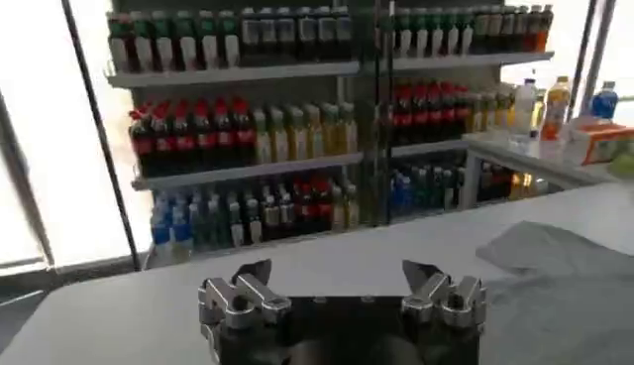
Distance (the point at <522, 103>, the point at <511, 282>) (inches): 33.4
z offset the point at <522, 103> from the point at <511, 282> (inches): 24.5
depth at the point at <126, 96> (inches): 58.4
